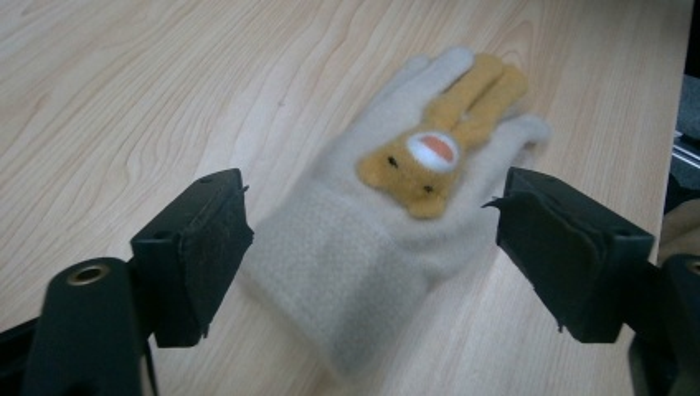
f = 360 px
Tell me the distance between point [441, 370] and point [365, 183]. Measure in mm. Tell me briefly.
Around 95 mm, point to point.
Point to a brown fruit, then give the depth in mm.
This photo doesn't show any brown fruit.
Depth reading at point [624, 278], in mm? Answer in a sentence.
It's roughly 69 mm from the lens.
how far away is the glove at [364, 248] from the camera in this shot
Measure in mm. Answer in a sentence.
The depth is 150 mm.
